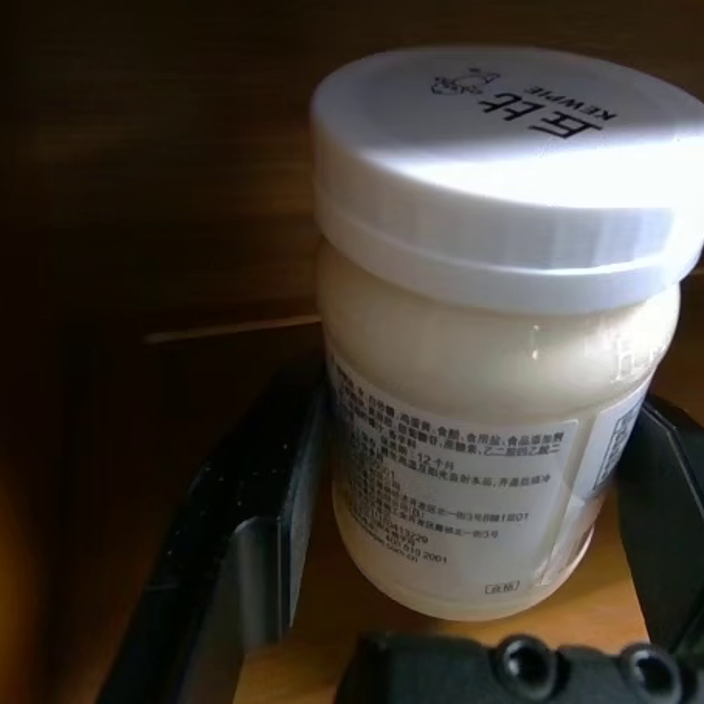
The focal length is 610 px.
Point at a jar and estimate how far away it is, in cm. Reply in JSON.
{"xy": [504, 317], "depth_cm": 6.4}
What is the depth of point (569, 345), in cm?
6.6
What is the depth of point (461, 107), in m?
0.073
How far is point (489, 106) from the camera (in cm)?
7.4
